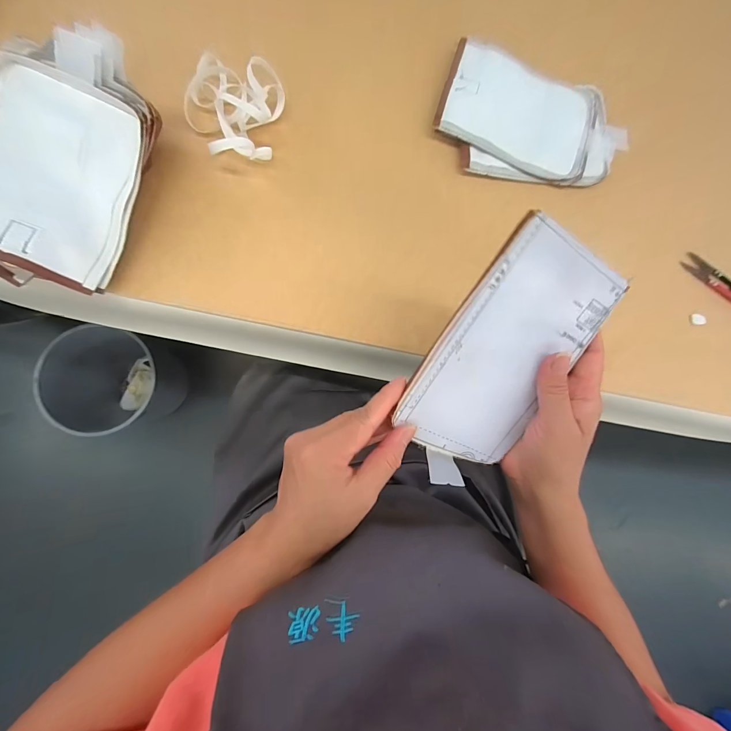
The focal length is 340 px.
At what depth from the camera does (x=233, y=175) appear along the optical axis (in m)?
0.38

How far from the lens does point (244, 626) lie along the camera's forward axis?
0.602ft

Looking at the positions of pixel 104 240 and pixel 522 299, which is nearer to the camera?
pixel 522 299

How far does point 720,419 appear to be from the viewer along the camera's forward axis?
0.38m

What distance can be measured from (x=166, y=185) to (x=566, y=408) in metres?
0.45

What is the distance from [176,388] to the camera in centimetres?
102.6

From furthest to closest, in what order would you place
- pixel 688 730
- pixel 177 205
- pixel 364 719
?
1. pixel 177 205
2. pixel 688 730
3. pixel 364 719

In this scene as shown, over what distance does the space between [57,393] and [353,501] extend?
3.013ft

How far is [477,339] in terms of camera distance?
245mm

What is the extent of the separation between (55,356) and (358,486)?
3.011 feet

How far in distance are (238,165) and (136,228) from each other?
128 mm

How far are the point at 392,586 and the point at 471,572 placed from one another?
0.06 meters

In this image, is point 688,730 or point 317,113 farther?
point 317,113

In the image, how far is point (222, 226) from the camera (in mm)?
371

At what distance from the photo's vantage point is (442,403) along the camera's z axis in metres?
0.26

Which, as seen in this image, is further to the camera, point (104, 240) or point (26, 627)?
point (26, 627)

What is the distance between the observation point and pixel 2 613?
45.97 inches

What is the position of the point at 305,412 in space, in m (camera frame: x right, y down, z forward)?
(-0.081, 0.064, 0.455)

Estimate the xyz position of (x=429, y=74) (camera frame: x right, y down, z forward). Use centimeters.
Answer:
(7.3, -33.4, 38.4)

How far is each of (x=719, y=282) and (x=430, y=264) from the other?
1.140ft

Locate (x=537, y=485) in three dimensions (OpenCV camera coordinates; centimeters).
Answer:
(13.9, 9.6, 27.0)

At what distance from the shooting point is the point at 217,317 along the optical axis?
355 millimetres

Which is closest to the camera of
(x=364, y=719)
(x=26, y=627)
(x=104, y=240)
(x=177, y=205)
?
(x=364, y=719)
